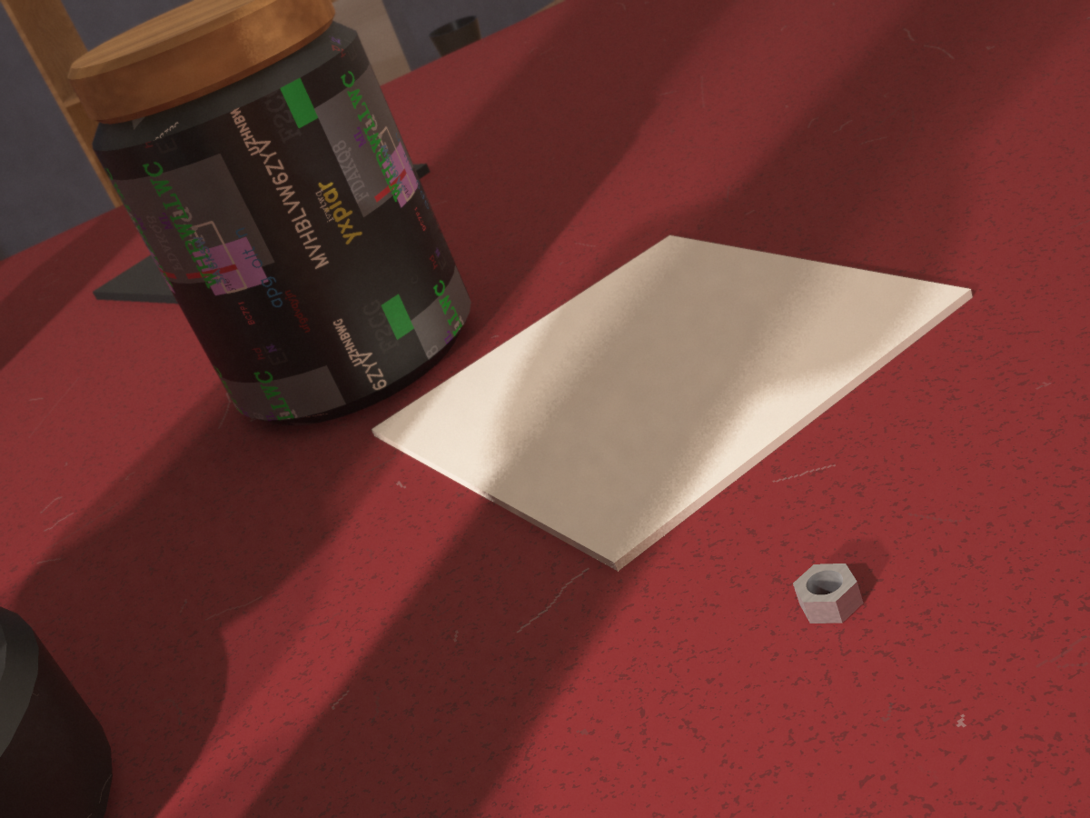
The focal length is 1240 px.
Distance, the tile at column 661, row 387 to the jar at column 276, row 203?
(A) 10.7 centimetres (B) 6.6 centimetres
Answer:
(A)
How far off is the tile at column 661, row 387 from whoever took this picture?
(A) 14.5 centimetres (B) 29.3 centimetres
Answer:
(B)
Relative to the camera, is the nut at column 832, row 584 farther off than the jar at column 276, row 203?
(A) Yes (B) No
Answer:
(B)
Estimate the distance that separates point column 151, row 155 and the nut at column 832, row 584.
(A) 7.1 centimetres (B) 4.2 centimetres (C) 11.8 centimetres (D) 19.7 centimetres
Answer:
(D)
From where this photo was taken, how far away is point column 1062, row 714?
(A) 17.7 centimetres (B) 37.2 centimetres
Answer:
(A)
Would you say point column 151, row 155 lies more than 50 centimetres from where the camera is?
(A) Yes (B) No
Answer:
(B)
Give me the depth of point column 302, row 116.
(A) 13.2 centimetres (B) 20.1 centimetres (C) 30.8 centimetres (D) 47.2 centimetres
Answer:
(C)
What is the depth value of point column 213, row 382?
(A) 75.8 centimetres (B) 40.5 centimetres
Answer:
(B)
